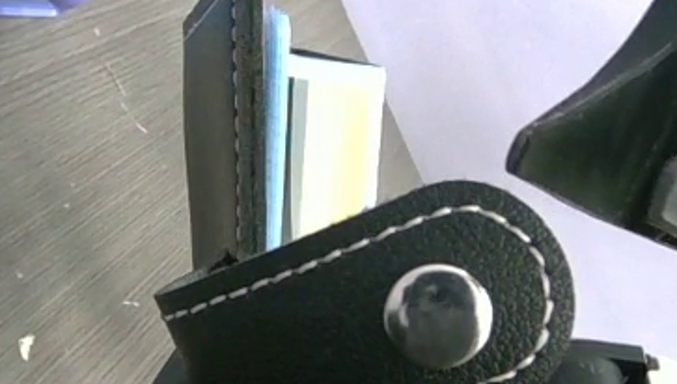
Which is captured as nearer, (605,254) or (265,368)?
(265,368)

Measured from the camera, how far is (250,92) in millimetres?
104

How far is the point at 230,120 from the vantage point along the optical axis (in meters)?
0.105

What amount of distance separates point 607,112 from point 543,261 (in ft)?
0.640

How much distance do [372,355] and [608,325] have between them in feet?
2.573

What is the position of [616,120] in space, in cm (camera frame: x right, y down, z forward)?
(8.6, -2.2, 26.3)

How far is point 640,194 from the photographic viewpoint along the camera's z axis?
28.3 cm

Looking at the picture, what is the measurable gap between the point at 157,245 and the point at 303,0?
1.095 ft

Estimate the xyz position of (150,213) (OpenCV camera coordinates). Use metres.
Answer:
(-0.090, 0.010, 0.377)

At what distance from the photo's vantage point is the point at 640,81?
265 mm

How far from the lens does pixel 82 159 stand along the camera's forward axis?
34.7 centimetres

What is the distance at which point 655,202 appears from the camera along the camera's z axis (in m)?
0.207

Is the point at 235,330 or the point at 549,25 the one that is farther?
the point at 549,25

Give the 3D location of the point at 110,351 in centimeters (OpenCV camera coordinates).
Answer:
(-9.4, 6.6, 32.0)

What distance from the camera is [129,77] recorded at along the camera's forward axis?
399 mm

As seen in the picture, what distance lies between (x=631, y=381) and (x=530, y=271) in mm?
458

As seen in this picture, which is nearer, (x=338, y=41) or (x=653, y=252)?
(x=338, y=41)

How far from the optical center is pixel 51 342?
294mm

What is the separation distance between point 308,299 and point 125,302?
277 millimetres

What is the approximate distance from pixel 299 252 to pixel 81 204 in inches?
10.88

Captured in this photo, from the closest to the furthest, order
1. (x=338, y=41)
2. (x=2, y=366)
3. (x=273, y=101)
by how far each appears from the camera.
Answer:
(x=273, y=101) → (x=2, y=366) → (x=338, y=41)

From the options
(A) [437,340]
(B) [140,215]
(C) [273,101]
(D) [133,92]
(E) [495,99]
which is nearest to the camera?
(A) [437,340]

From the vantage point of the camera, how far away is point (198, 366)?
0.267ft
